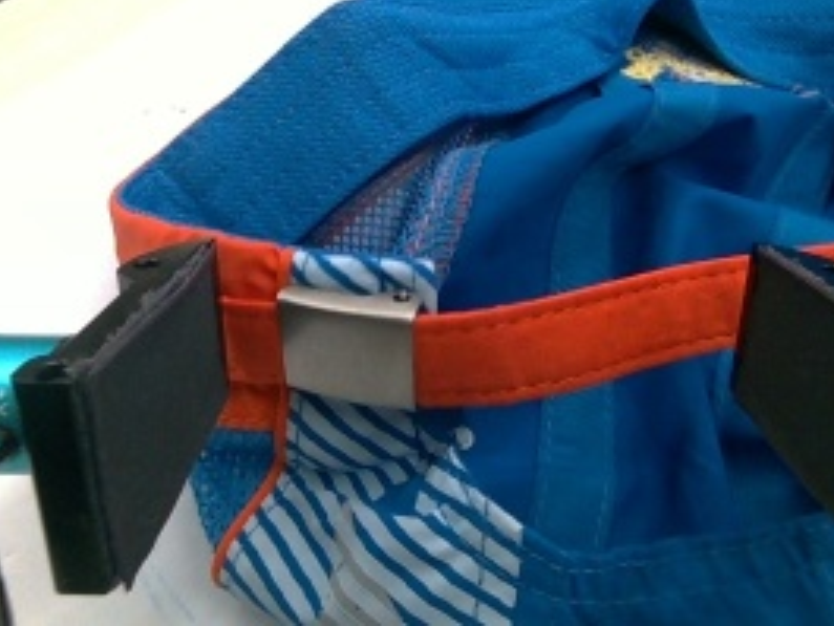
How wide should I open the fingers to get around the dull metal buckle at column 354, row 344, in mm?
18 millimeters.
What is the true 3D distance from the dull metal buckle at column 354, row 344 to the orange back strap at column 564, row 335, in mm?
29 millimeters.
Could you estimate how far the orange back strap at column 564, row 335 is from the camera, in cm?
9.5 centimeters.
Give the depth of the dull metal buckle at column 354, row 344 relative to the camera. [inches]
3.7 inches.
